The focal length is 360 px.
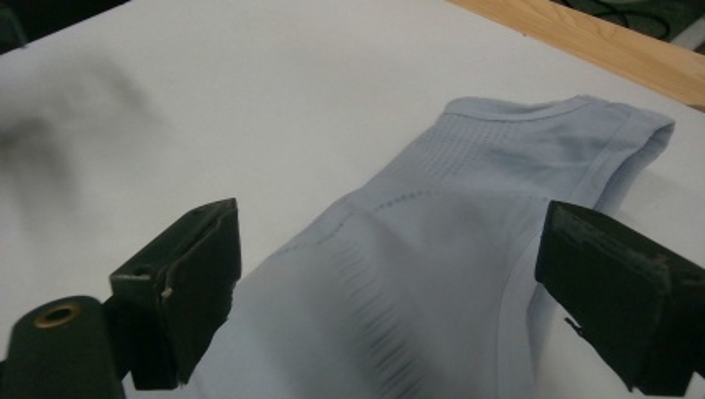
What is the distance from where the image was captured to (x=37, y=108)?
343 millimetres

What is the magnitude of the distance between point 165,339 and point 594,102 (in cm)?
23.3

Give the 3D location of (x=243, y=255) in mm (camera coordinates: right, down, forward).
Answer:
(-70, 36, 233)

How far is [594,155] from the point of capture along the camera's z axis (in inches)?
7.84

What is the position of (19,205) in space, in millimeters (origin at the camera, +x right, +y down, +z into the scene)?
(-256, 5, 277)

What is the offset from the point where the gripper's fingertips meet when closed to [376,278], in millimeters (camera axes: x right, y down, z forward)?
(5, 37, 85)

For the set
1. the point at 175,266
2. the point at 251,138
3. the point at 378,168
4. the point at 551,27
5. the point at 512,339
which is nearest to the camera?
the point at 175,266

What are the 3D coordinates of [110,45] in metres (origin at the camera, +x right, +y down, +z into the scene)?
(-0.266, -0.169, 0.395)

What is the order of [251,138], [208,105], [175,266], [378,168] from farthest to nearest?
[208,105] → [251,138] → [378,168] → [175,266]

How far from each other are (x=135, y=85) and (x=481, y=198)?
336 millimetres

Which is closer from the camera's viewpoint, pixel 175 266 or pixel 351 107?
pixel 175 266

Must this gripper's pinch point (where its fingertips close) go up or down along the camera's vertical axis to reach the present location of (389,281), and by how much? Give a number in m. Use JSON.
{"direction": "down", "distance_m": 0.038}

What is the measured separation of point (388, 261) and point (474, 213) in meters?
0.063

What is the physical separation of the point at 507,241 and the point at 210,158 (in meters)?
0.223

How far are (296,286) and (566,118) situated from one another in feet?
0.588

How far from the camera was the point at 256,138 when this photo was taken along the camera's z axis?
0.291 metres

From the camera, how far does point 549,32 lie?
0.363 m

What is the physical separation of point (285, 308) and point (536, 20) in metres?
0.382

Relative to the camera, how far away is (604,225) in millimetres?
78

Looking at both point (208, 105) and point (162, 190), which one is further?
point (208, 105)

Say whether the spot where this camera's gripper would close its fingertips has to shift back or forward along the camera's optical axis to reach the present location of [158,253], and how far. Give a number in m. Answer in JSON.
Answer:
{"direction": "back", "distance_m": 0.045}

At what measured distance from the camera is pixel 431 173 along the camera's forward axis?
23.6 centimetres

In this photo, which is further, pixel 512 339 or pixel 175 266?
pixel 512 339

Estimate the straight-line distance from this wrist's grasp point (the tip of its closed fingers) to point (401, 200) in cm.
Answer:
11.3

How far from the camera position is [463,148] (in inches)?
9.12

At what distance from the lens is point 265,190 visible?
26.1 cm

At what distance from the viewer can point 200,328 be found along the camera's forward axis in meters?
0.073
